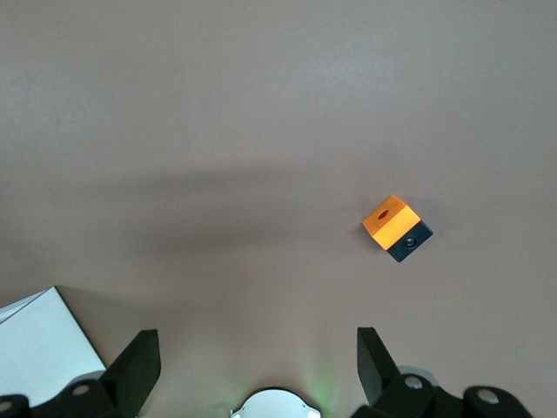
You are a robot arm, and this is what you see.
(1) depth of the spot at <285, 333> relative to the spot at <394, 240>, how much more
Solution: About 0.135 m.
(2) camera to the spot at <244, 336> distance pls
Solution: Estimated at 0.652 m.
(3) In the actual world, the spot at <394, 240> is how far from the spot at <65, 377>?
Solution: 0.600 m
